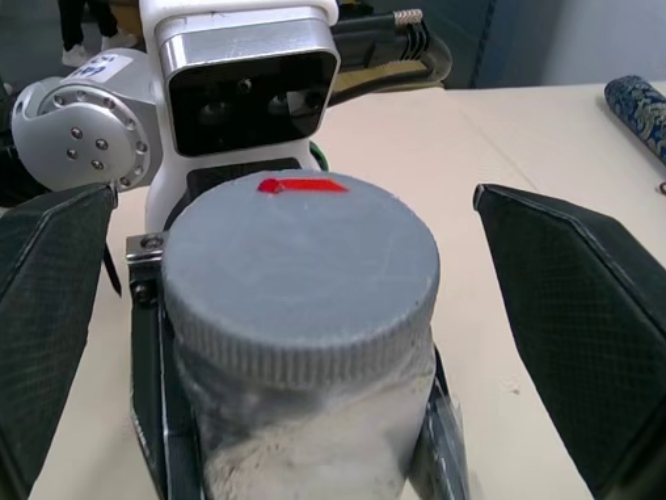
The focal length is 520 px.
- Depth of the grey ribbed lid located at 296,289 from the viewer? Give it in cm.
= 7.0
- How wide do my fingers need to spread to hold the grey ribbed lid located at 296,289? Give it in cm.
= 4.1
